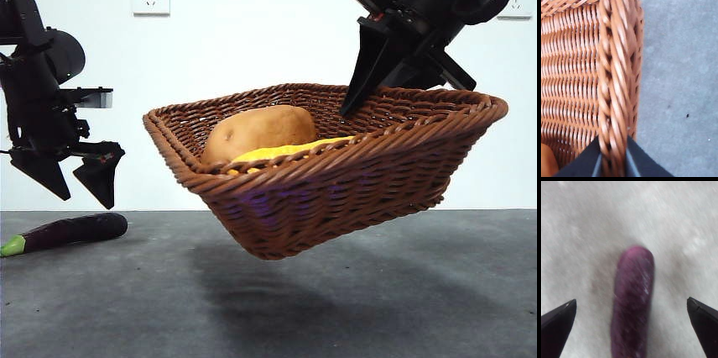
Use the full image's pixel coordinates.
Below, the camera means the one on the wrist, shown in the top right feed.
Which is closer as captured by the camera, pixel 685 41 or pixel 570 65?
pixel 570 65

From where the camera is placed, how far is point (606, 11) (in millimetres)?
104

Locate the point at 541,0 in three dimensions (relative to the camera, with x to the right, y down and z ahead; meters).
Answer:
(-0.083, -0.083, 0.206)

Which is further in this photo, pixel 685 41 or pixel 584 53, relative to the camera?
pixel 685 41

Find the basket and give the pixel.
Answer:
[553,76]

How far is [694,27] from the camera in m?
0.29

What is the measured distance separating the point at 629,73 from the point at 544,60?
14.4cm

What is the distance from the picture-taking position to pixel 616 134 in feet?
0.32

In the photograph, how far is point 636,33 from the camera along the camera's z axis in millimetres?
128

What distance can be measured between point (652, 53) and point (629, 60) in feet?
0.67

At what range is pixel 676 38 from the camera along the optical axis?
295 millimetres

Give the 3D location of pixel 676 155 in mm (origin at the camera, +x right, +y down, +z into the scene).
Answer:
(55, 79, 262)

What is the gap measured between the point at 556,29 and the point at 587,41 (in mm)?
45

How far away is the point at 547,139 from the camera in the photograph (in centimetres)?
19.9

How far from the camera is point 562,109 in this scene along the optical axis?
19.3cm

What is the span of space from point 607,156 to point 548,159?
3.92 inches

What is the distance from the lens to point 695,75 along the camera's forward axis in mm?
276

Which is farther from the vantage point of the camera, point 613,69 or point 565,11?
point 565,11
